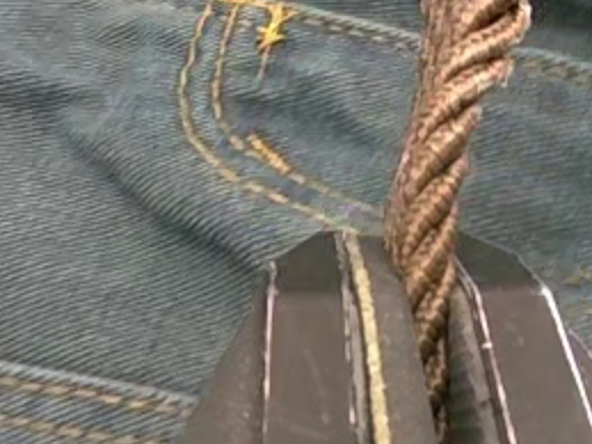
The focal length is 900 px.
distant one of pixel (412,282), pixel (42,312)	Pixel (42,312).
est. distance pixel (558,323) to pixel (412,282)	1.3cm.
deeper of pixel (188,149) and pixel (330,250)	Pixel (188,149).
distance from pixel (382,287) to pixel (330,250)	0.7cm.
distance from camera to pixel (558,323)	7.2cm.
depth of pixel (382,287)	7.7cm.
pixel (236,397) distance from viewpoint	6.8cm.
